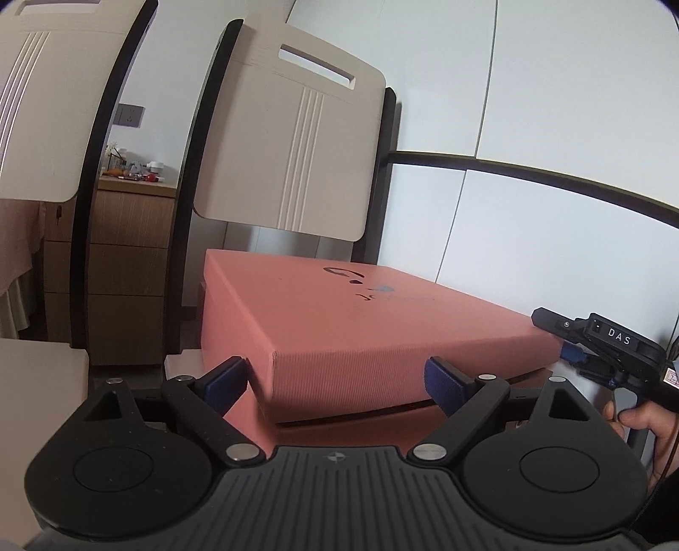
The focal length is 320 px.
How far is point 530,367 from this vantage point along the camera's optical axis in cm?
21.4

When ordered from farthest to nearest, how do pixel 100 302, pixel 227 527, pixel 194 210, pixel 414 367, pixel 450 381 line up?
pixel 100 302
pixel 194 210
pixel 414 367
pixel 450 381
pixel 227 527

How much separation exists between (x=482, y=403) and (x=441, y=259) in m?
0.393

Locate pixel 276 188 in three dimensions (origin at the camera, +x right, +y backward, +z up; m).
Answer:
(-0.082, -0.426, 0.133)

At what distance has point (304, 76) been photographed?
408 millimetres

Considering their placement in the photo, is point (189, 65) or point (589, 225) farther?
point (189, 65)

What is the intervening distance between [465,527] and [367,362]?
0.103m

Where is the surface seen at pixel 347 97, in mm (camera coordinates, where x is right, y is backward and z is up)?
(21, -460, 307)

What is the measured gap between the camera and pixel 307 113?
0.427 m

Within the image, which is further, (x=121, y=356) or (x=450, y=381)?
(x=121, y=356)

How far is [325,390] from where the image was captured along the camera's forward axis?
13.3cm

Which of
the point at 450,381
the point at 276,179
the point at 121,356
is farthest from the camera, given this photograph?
the point at 121,356

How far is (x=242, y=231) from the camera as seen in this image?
1.133 m

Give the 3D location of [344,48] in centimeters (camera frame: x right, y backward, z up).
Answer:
(2.6, -68.8, 63.8)

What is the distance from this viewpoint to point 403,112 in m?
0.527

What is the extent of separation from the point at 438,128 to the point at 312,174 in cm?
22.8

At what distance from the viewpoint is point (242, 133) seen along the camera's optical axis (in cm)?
37.8

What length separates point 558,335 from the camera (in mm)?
230

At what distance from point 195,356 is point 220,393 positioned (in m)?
0.306

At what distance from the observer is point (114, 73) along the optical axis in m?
0.250

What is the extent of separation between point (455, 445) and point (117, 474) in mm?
74

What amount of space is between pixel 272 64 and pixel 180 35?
96.1cm

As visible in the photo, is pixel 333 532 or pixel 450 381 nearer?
pixel 333 532
